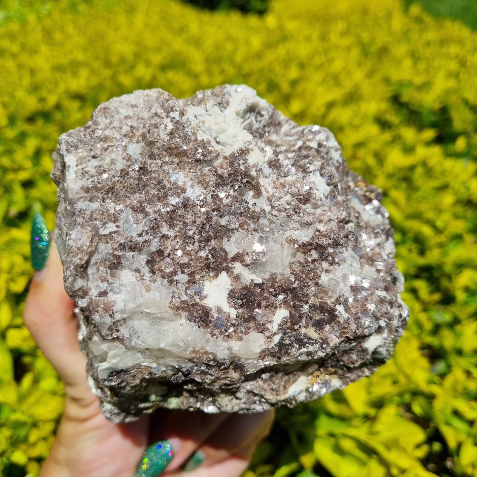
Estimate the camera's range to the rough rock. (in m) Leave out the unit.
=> 0.178
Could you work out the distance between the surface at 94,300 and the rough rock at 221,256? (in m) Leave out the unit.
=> 0.043
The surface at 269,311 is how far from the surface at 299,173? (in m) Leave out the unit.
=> 0.051
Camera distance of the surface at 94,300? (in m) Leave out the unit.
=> 0.168
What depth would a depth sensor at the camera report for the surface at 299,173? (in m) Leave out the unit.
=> 0.189
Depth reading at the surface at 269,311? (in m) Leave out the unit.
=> 0.176
